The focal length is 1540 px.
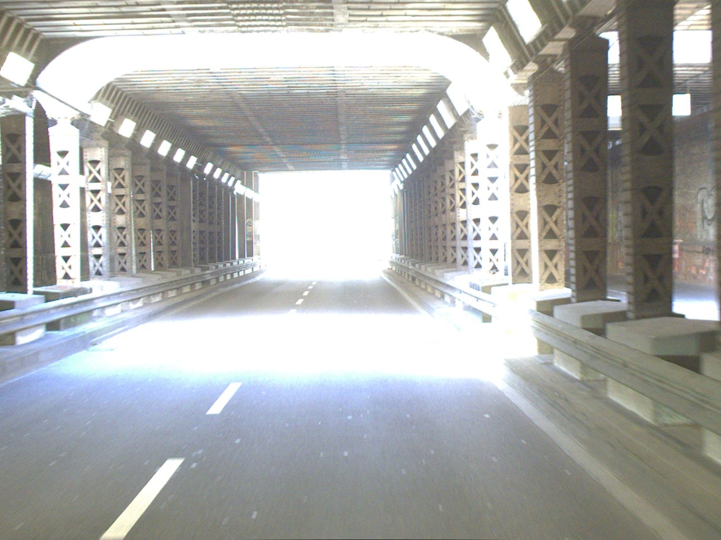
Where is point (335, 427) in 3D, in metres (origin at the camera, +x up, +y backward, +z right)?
(-1.32, -13.00, -0.21)

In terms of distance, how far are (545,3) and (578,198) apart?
3338mm

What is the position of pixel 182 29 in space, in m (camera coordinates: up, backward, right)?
(3.59, -23.19, -2.68)

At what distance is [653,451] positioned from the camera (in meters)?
10.1

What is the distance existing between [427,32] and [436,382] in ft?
26.9

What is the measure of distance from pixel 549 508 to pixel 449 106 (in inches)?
1119

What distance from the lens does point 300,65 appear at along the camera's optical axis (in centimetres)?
2825

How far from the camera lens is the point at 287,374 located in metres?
18.2

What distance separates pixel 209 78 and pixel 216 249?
24683 millimetres

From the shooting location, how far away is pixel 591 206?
16981 millimetres

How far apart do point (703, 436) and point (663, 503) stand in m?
1.70

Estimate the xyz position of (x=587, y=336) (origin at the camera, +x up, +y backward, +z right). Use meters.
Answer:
(-0.62, -14.36, 2.12)

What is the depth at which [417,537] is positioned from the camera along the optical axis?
321 inches

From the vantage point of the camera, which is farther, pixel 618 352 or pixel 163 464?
pixel 618 352

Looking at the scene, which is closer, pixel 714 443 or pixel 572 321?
pixel 714 443

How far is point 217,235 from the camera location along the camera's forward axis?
54.3 metres

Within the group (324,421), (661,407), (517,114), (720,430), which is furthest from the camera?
(517,114)

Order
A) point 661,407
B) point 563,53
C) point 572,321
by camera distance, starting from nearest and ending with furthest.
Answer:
1. point 661,407
2. point 572,321
3. point 563,53

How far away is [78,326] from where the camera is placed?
2477cm

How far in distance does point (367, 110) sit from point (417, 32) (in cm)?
1401

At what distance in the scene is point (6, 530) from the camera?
8572mm

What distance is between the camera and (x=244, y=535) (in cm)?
817
